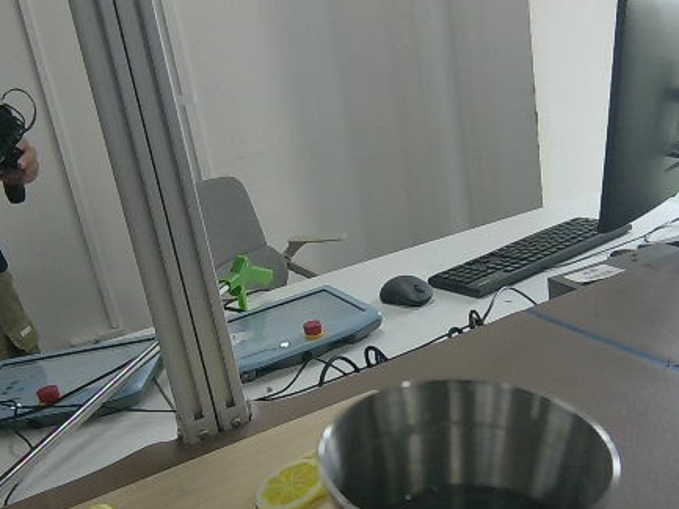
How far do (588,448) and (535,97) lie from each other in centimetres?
235.5

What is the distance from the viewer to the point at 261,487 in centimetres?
57.4

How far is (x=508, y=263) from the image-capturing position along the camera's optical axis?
1338 millimetres

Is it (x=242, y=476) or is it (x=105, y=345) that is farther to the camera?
(x=105, y=345)

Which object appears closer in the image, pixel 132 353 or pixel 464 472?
pixel 464 472

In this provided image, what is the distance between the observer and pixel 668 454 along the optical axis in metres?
0.548

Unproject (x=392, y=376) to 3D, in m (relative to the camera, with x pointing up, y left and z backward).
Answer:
(-0.131, -0.057, -0.773)

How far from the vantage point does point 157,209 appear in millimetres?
651

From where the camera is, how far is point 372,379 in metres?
0.770

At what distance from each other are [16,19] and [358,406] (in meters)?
2.466

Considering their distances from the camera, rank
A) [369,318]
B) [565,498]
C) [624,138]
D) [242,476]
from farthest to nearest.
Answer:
[369,318] > [624,138] > [242,476] > [565,498]

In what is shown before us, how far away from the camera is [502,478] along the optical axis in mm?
190

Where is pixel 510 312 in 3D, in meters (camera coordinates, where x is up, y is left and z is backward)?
(-0.093, -0.274, -1.150)

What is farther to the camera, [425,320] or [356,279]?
[356,279]

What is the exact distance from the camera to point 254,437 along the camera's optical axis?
0.664 meters

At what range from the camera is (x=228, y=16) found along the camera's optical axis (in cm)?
258.8

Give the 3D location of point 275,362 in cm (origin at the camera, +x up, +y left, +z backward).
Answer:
(-15.8, 9.3, -106.7)

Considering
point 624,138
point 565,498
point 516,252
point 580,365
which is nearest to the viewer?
point 565,498

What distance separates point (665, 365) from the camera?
0.688 m

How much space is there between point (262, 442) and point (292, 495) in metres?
0.105

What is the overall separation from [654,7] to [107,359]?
955mm

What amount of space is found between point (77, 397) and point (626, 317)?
745 mm

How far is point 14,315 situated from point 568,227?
1.227m
